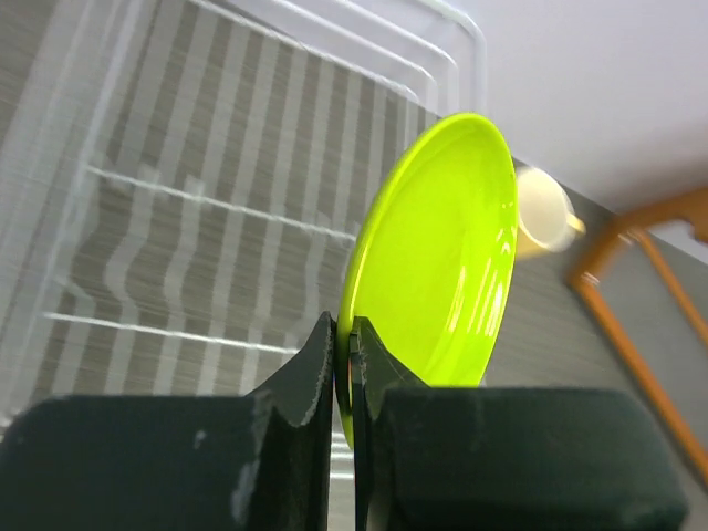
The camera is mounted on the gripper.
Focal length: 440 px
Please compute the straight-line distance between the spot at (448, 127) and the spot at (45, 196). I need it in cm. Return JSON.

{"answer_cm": 31}

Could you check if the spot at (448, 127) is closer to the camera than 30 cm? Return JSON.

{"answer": true}

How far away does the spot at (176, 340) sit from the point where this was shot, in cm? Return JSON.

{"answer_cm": 34}

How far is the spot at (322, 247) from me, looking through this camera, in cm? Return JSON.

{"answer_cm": 41}

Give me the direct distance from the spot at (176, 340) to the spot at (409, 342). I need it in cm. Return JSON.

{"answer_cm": 21}

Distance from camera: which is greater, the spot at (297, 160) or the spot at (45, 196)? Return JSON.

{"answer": "spot at (297, 160)"}

